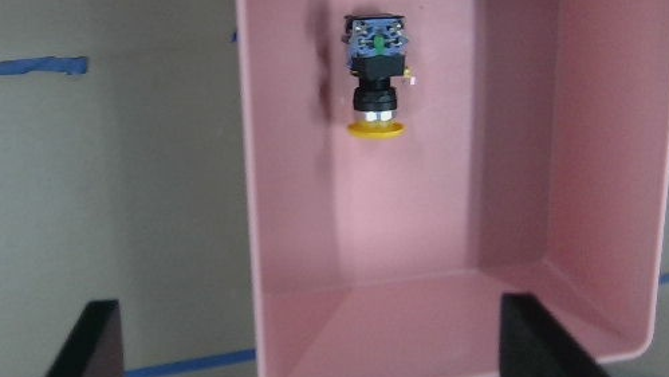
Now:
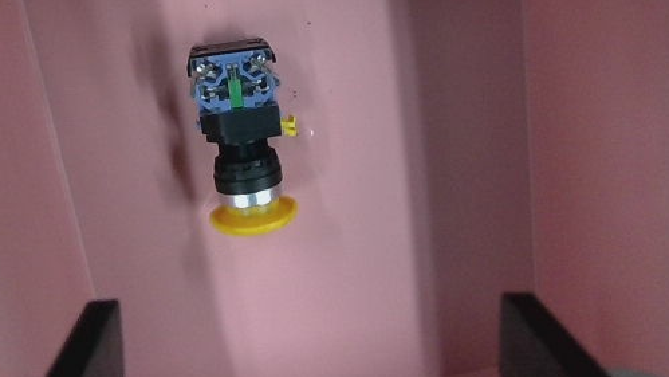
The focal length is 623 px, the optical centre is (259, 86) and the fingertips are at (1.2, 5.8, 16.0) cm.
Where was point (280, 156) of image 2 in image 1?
[397, 92]
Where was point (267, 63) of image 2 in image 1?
[399, 28]
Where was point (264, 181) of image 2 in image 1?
[388, 105]
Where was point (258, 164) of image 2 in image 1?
[386, 93]
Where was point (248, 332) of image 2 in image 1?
[352, 219]
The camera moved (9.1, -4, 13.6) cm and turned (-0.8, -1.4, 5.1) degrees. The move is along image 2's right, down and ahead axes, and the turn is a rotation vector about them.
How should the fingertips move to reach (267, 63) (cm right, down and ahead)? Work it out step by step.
Match in image 1: (399, 28)
Lens distortion: small
Corrected for the turn = (399, 28) rotated by (0.8, 1.4, -5.1) degrees = (409, 6)
Disparity in x = 409 − 267 = 142 px
Pixels from centre = 409 − 259 = 150 px
Depth = (focal length × move right − pixels from centre × move ahead) / disparity = (623 × 9.1 − 150 × 13.6) / 142 = (5669.3 − 2040) / 142 = 3629.3 / 142 = 25.6 cm
Right of the camera = (x − centre x) × depth / focal length = (267 − 259) × 25.6 / 623 = 0.3 cm
Down from the camera = (y − centre y) × depth / focal length = (63 − 86) × 25.6 / 623 = -0.9 cm
Offset = (right, down, depth) − fingertips = (0.3, -0.9, 25.6) − (1.2, 5.8, 16.0) = (-0.9, -6.7, 9.6) cm
Is that point where the fingertips would close? no
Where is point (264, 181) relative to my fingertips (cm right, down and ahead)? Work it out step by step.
Match in image 1: (388, 105)
Lens distortion: small
Corrected for the turn = (388, 105) rotated by (0.8, 1.4, -5.1) degrees = (405, 84)
Disparity in x = 405 − 264 = 141 px
Pixels from centre = 405 − 259 = 146 px
Depth = (focal length × move right − pixels from centre × move ahead) / disparity = (623 × 9.1 − 146 × 13.6) / 141 = (5669.3 − 1985.6) / 141 = 3683.7 / 141 = 26.1 cm
Right of the camera = (x − centre x) × depth / focal length = (264 − 259) × 26.1 / 623 = 0.2 cm
Down from the camera = (y − centre y) × depth / focal length = (181 − 86) × 26.1 / 623 = 4.0 cm
Offset = (right, down, depth) − fingertips = (0.2, 4.0, 26.1) − (1.2, 5.8, 16.0) = (-1.0, -1.8, 10.1) cm
Is that point where the fingertips would close? no
